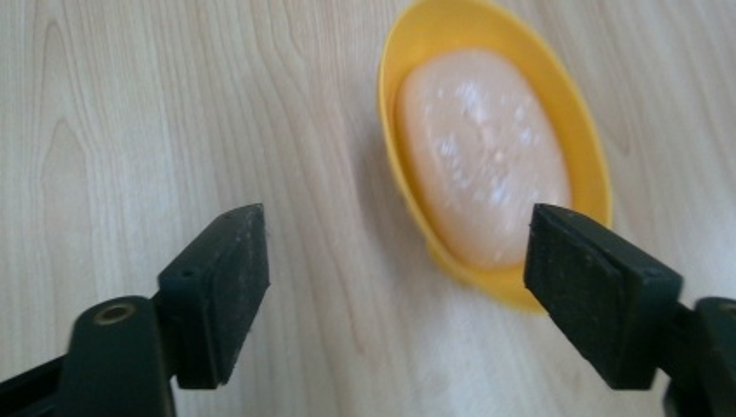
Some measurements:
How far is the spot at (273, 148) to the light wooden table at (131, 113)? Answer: 7.9 centimeters
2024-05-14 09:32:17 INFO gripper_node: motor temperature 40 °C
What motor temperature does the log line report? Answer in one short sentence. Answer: The log line reports a motor temperature of 40 °C.
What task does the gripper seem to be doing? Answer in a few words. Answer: Reaching toward a yellow dish
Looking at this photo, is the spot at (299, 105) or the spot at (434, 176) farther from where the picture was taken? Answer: The spot at (299, 105)
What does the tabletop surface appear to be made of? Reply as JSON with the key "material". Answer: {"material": "wood or wood-look laminate"}
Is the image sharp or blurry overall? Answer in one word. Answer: Blurry
